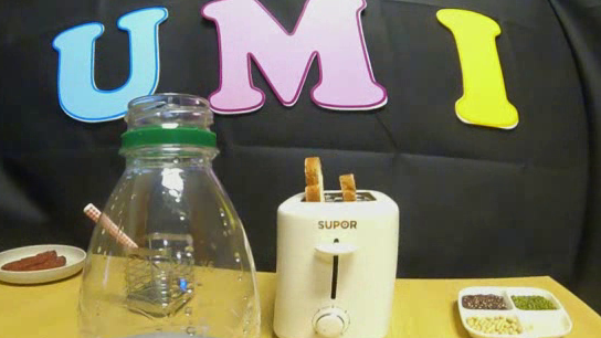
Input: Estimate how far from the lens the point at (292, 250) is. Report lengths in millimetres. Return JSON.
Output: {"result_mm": 323}
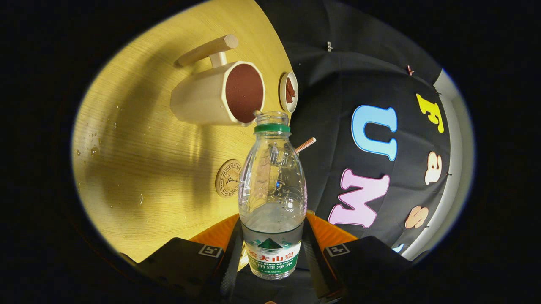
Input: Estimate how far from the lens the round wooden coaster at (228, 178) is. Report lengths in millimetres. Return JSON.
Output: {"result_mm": 291}
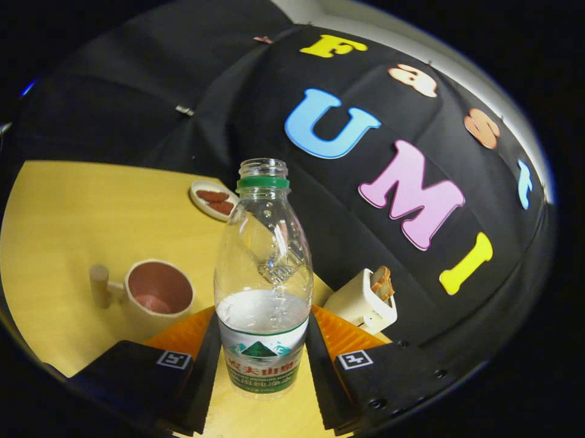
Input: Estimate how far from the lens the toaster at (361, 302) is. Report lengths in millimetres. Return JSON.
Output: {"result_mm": 321}
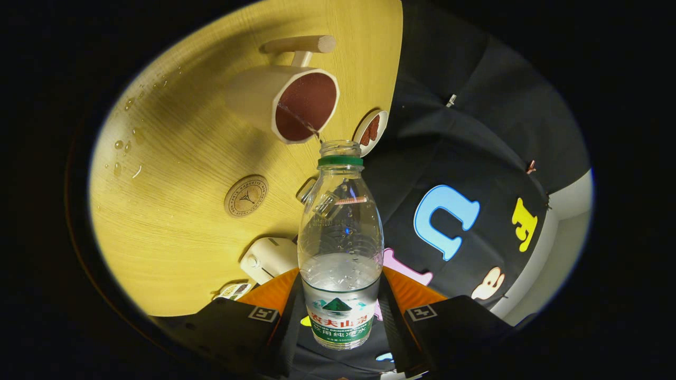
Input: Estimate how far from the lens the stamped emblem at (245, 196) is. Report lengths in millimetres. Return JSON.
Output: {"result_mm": 282}
